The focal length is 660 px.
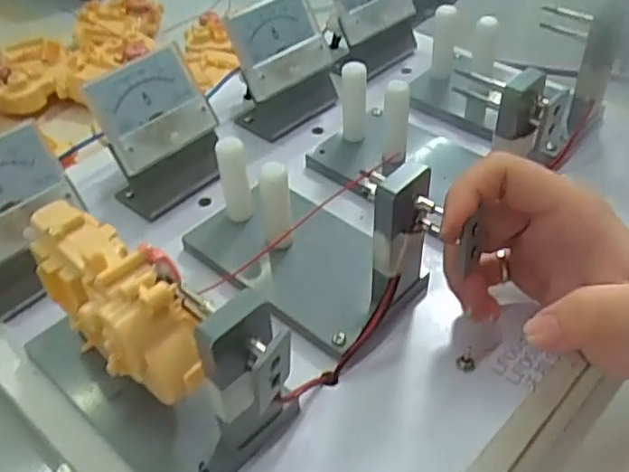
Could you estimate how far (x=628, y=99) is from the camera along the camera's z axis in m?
0.424

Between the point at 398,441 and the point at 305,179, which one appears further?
the point at 305,179

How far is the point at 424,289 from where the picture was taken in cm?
33.7

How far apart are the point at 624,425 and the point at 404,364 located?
13.2 centimetres

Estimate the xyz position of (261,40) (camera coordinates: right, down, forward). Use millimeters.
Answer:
(-34, -127, 428)

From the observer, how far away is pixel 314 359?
315mm

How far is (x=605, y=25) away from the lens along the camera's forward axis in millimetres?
354

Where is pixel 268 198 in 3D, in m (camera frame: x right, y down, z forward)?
(-0.023, -0.019, 0.336)

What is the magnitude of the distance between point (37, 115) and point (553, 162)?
447 mm

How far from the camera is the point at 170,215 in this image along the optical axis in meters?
0.393

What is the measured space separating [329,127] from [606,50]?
17.7cm

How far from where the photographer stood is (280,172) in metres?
0.328

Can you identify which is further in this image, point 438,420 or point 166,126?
point 166,126

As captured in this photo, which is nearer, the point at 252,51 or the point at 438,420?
the point at 438,420

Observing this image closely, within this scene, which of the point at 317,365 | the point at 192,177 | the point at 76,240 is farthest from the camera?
the point at 192,177

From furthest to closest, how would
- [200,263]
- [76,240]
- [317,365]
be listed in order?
[200,263] → [317,365] → [76,240]

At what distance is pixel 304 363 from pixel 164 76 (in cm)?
19.1

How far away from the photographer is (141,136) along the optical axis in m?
0.374

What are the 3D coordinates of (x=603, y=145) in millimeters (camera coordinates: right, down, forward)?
(177, -56, 404)

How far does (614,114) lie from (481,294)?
0.709 ft

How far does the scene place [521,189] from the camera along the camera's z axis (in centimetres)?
26.4

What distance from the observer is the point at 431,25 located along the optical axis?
50.3 centimetres

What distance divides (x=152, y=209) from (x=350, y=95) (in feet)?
0.454
